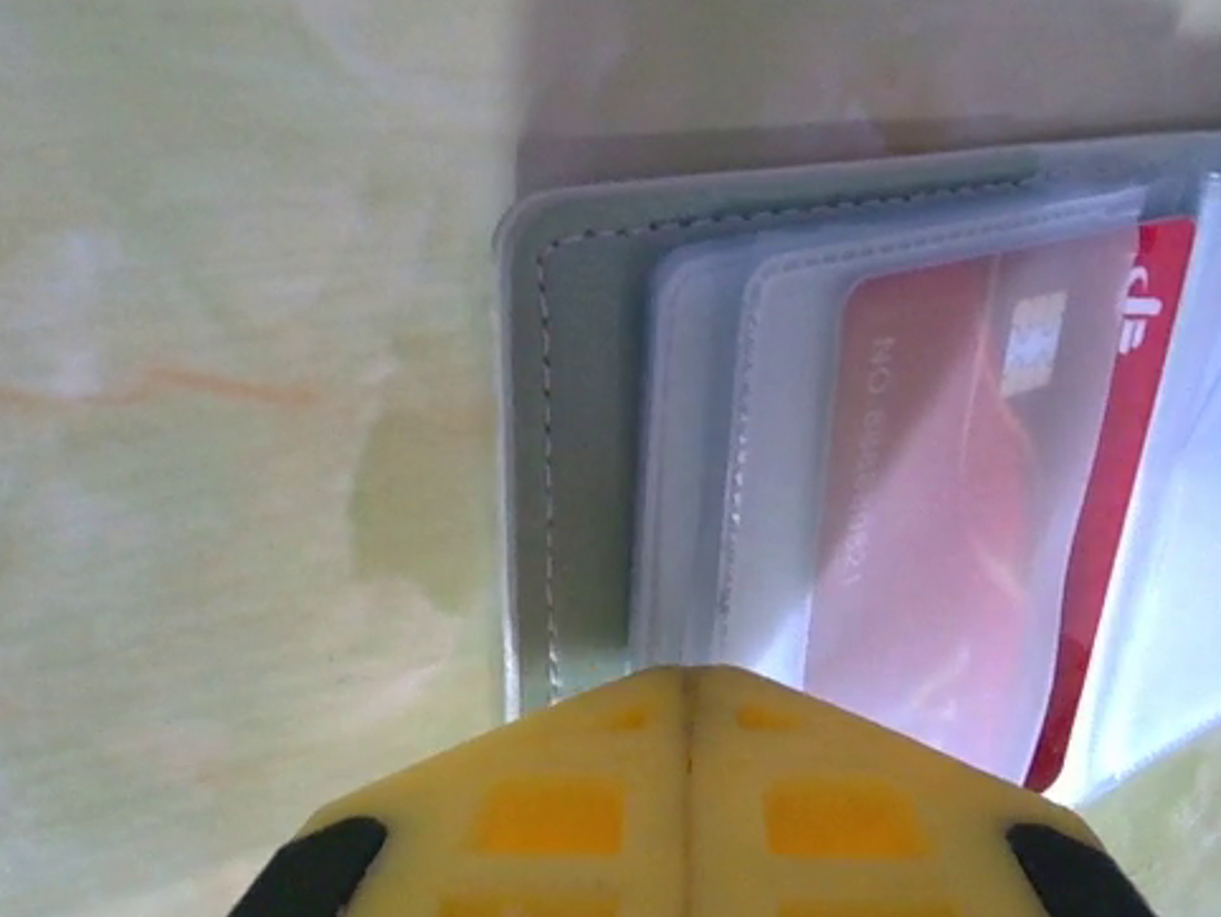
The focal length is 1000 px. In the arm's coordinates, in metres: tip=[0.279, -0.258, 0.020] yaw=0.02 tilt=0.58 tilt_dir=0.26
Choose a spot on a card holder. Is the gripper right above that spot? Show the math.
Card holder: pixel (533, 449)
Where the gripper would land: (690, 657)
Error right in the image ≈ -0.013 m
Error up in the image ≈ 0.023 m
Image right, in the arm's axes = (cos(yaw), sin(yaw)) = (cos(0.02), sin(0.02)) = (1.000, 0.020)
Image up, in the arm's axes = (-sin(yaw), cos(yaw)) = (-0.020, 1.000)
Move = error right · image right + error up · image up = -0.013 · (1.000, 0.020) + 0.023 · (-0.020, 1.000) = (-0.013, 0.023) m
Target = tip + move = (0.279, -0.258) + (-0.013, 0.023) = (0.266, -0.235) m
Distance to move = √((-0.013)² + 0.023²) = 0.026 m
Lined up (within 0.02 m)? 0.026 ≥ 0.02, so no
